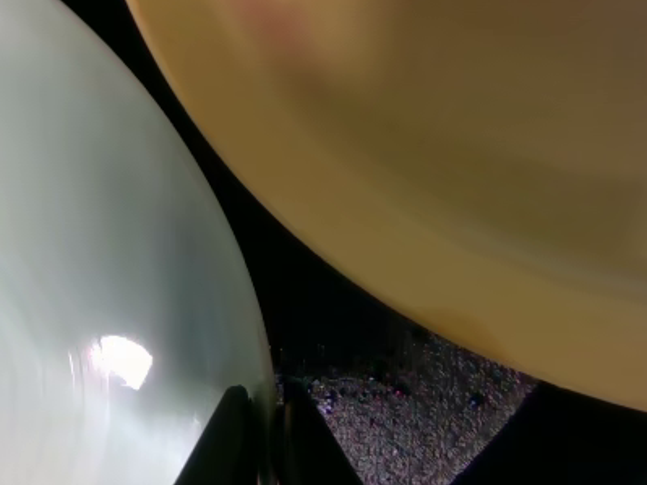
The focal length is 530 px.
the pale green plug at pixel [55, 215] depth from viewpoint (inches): No pale green plug in this image
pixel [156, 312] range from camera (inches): 4
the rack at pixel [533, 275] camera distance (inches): Not in the image
